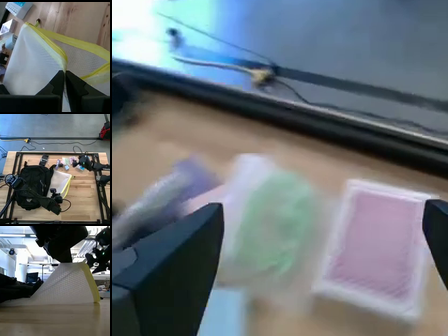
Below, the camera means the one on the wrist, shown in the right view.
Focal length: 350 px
What width must the gripper clear to close on the pink card box at pixel (373, 245), in inches? The width of the pink card box at pixel (373, 245) is 2.6 in.
Calculate the distance from the green packet at pixel (277, 222) to the pink card box at pixel (373, 245). Answer in inches. The segment joining the green packet at pixel (277, 222) and the pink card box at pixel (373, 245) has a length of 3.1 in.
